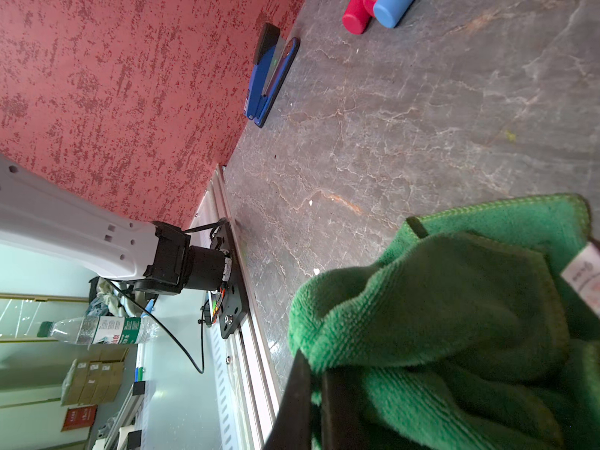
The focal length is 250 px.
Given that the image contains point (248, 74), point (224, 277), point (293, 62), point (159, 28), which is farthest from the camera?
point (248, 74)

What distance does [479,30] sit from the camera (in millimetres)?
184

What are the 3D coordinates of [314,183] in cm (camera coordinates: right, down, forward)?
(1.9, -4.7, 31.1)

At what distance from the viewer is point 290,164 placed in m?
0.366

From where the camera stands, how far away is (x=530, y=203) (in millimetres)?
134

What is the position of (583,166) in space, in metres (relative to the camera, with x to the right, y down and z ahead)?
(0.150, -0.029, 0.122)

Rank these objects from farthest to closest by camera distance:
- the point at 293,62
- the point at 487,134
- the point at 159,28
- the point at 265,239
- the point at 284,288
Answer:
1. the point at 159,28
2. the point at 293,62
3. the point at 265,239
4. the point at 284,288
5. the point at 487,134

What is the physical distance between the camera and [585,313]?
108 mm

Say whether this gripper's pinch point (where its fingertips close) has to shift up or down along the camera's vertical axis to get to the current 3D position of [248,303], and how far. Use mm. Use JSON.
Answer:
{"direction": "down", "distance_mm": 56}

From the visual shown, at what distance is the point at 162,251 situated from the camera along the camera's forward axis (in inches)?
13.58

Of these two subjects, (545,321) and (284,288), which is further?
(284,288)

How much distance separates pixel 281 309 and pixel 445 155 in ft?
0.752

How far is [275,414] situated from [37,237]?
0.267 meters

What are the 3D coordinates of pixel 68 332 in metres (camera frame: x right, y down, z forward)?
(-0.550, 0.240, 0.646)

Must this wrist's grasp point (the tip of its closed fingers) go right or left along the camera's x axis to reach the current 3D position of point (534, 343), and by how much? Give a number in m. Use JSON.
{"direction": "right", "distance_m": 0.098}

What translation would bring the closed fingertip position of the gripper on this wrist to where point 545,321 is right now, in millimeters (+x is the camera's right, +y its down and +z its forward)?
(107, -7, 14)

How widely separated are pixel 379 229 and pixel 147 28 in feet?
1.778

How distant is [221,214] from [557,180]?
52.1 cm

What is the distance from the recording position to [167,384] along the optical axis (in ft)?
1.811

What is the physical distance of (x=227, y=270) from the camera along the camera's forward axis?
0.416 meters

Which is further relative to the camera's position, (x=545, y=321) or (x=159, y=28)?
(x=159, y=28)

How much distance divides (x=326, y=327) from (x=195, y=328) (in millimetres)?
497

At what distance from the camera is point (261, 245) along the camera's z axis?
14.92 inches

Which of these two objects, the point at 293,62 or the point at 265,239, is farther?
the point at 293,62

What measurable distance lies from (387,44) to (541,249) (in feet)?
0.786

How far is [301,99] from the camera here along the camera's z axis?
38.7 cm

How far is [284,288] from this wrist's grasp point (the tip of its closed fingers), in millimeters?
217
